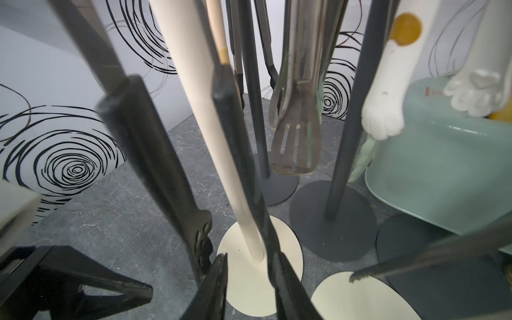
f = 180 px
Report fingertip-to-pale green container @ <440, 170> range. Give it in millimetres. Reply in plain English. Straight-line range from the fingertips to the pale green container @ <440, 170>: 268 millimeters.
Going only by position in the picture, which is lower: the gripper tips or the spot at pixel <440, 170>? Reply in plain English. In the picture, the gripper tips appear lower than the spot at pixel <440, 170>.
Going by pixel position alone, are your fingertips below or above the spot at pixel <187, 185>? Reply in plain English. In the picture, the fingertips are below the spot at pixel <187, 185>.
